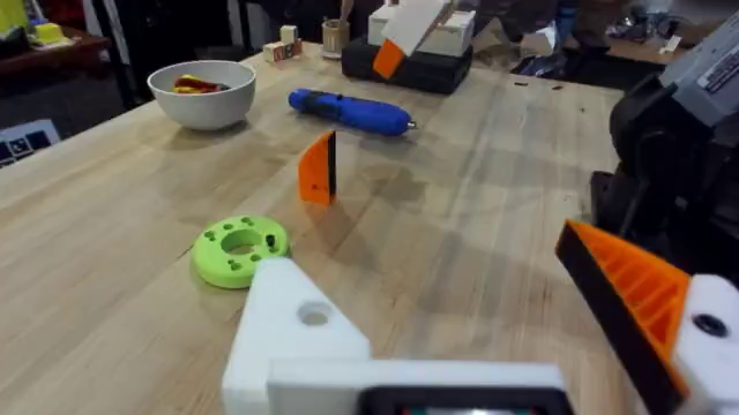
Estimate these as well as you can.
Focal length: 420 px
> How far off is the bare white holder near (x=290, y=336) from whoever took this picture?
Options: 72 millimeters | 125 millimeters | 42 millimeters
125 millimeters
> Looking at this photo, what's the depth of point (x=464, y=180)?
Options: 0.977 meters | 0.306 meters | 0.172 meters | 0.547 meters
0.547 meters
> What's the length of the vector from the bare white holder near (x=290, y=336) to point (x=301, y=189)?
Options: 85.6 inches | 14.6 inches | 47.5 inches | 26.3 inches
14.6 inches
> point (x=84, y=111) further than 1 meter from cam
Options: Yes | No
Yes
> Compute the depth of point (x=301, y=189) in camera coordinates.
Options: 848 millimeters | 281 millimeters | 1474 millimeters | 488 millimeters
488 millimeters
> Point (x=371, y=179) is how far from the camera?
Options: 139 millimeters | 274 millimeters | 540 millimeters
540 millimeters
